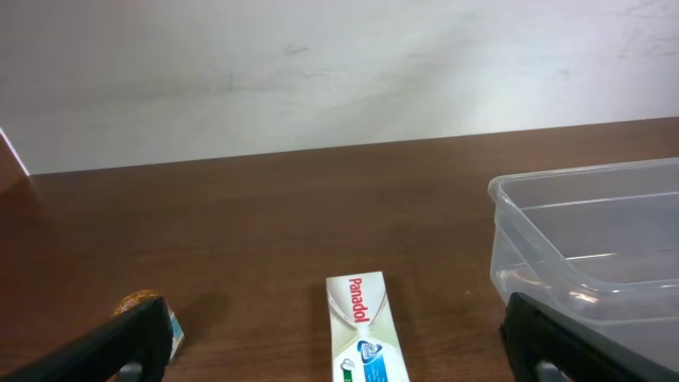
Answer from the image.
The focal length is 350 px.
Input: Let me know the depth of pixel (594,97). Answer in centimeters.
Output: roughly 60.2 cm
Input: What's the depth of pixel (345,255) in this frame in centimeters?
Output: roughly 36.7 cm
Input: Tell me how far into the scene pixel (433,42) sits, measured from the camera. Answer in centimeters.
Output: roughly 54.4 cm
